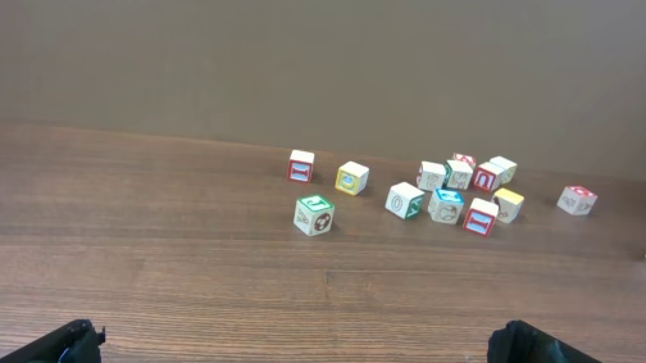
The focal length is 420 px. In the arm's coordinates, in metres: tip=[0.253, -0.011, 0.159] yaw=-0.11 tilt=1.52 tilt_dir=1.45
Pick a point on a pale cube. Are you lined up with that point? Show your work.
Pale cube: pixel (315, 208)
Where the gripper would land if it went straight down: below the image
Gap right in the image ~ 0.033 m
Gap up in the image ~ 0.299 m
Image right, in the arm's axes = (cos(yaw), sin(yaw)) = (cos(-0.11), sin(-0.11)) = (0.994, -0.110)
Image up, in the arm's axes = (-sin(yaw), cos(yaw)) = (0.110, 0.994)
Move = gap right * image right + gap up * image up = 0.033 * (0.994, -0.110) + 0.299 * (0.110, 0.994) = (0.066, 0.294) m
New position = tip + move = (0.253, -0.011) + (0.066, 0.294) = (0.319, 0.283) m
Length of the move = sqrt(0.066**2 + 0.294**2) = 0.301 m
Lined up (within 0.02 m)? 0.301 >= 0.02, so no
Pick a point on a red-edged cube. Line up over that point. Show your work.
Red-edged cube: pixel (300, 160)
Where the gripper would land if it went straight down: below the image
Gap right in the image ~ 0.017 m
Gap up in the image ~ 0.413 m
Image right, in the arm's axes = (cos(yaw), sin(yaw)) = (cos(-0.11), sin(-0.11)) = (0.994, -0.110)
Image up, in the arm's axes = (-sin(yaw), cos(yaw)) = (0.110, 0.994)
Move = gap right * image right + gap up * image up = 0.017 * (0.994, -0.110) + 0.413 * (0.110, 0.994) = (0.062, 0.409) m
New position = tip + move = (0.253, -0.011) + (0.062, 0.409) = (0.315, 0.398) m
Length of the move = sqrt(0.062**2 + 0.409**2) = 0.414 m
Lined up before moving (within 0.02 m)? 0.414 >= 0.02, so no
